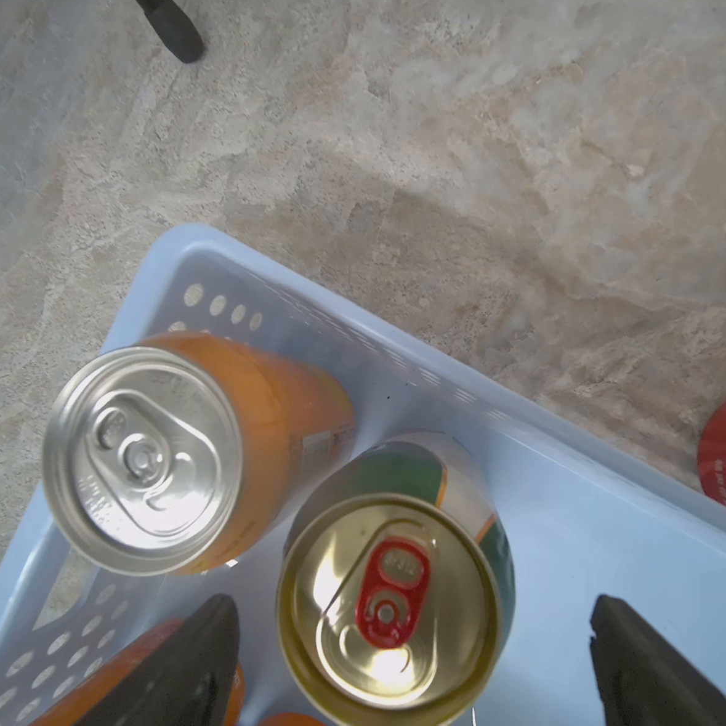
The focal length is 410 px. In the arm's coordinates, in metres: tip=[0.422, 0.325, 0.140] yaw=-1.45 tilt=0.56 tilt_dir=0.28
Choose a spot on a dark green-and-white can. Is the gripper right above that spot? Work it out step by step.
Dark green-and-white can: pixel (390, 601)
Going straight down, the gripper lands at: (417, 606)
Error right in the picture ~ -0.006 m
Error up in the picture ~ 0.001 m
Picture right, in the arm's axes = (cos(yaw), sin(yaw)) = (cos(-1.45), sin(-1.45)) = (0.121, -0.993)
Picture up, in the arm's axes = (-sin(yaw), cos(yaw)) = (0.993, 0.121)
Move = error right * picture right + error up * picture up = -0.006 * (0.121, -0.993) + 0.001 * (0.993, 0.121) = (0.000, 0.006) m
New position = tip + move = (0.422, 0.325) + (0.000, 0.006) = (0.422, 0.331) m
Length of the move = sqrt(0.000**2 + 0.006**2) = 0.006 m
Lined up (within 0.02 m)? 0.006 < 0.02, so yes
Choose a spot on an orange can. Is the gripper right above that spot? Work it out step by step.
Orange can: pixel (148, 457)
Going straight down, the gripper lands at: (417, 606)
Error right in the picture ~ -0.070 m
Error up in the picture ~ 0.032 m
Picture right, in the arm's axes = (cos(yaw), sin(yaw)) = (cos(-1.45), sin(-1.45)) = (0.121, -0.993)
Picture up, in the arm's axes = (-sin(yaw), cos(yaw)) = (0.993, 0.121)
Move = error right * picture right + error up * picture up = -0.070 * (0.121, -0.993) + 0.032 * (0.993, 0.121) = (0.023, 0.073) m
New position = tip + move = (0.422, 0.325) + (0.023, 0.073) = (0.445, 0.398) m
Length of the move = sqrt(0.023**2 + 0.073**2) = 0.077 m
Lined up (within 0.02 m)? 0.077 >= 0.02, so no
